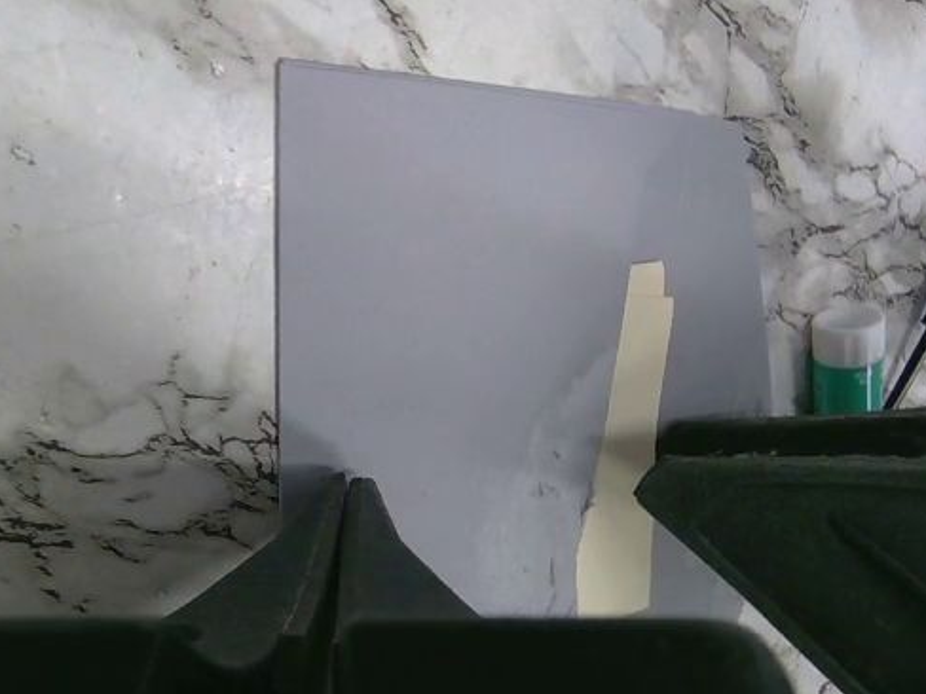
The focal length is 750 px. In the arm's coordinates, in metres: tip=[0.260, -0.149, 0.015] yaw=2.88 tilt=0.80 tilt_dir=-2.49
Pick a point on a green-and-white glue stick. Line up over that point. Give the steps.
Green-and-white glue stick: at (849, 334)
Spot straight below the gripper: (333, 485)
Offset right in the picture ≈ 0.170 m
Offset up in the picture ≈ 0.018 m
Picture right, in the arm's axes = (cos(yaw), sin(yaw)) = (cos(2.88), sin(2.88)) = (-0.966, 0.259)
Picture up, in the arm's axes = (-sin(yaw), cos(yaw)) = (-0.259, -0.966)
Move = offset right × picture right + offset up × picture up = 0.170 × (-0.966, 0.259) + 0.018 × (-0.259, -0.966) = (-0.169, 0.027) m
Target = tip + move = (0.260, -0.149) + (-0.169, 0.027) = (0.091, -0.122) m
Length of the move = √((-0.169)² + 0.027²) = 0.171 m
Lined up already (within 0.02 m)? 0.171 ≥ 0.02, so no
